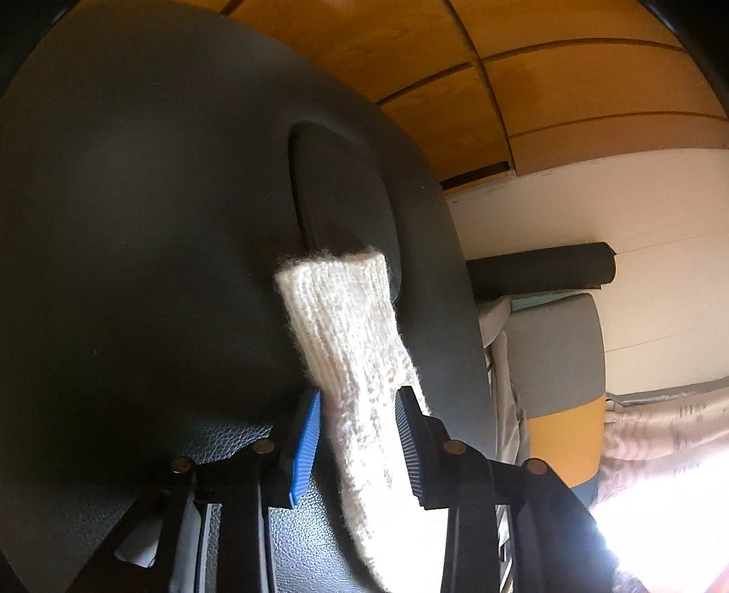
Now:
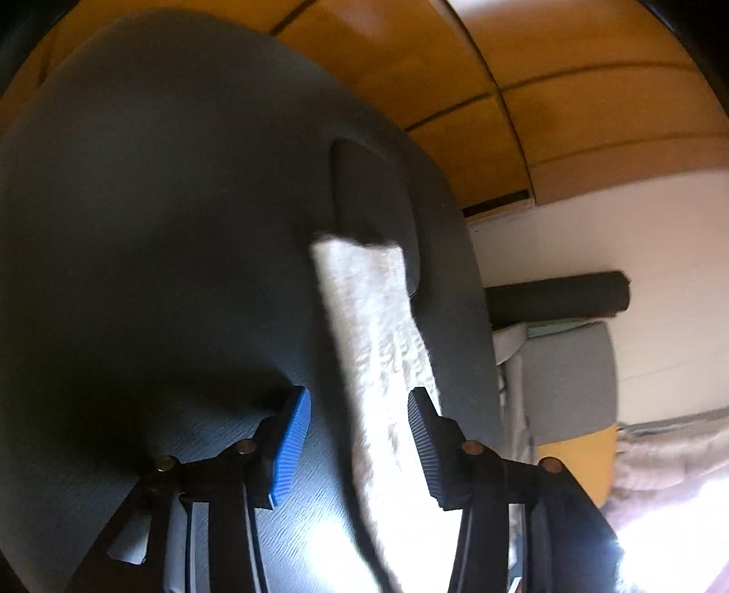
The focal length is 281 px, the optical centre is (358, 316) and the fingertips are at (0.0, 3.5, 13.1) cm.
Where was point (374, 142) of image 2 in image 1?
[341, 123]
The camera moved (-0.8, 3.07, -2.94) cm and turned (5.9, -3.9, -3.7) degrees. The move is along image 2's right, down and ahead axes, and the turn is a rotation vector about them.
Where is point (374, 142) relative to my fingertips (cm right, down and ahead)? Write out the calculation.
Same point in image 1: (341, 123)
Lens distortion: too large to triangulate
Depth ≈ 25.9 cm
Right of the camera ≈ 1.7 cm
Down from the camera ≈ -18.7 cm
From the fingertips = (right, down, depth) - fingertips = (1.7, -18.7, 25.9) - (0.0, 3.5, 13.1) = (1.7, -22.2, 12.8) cm
Is that point where the fingertips would close? no
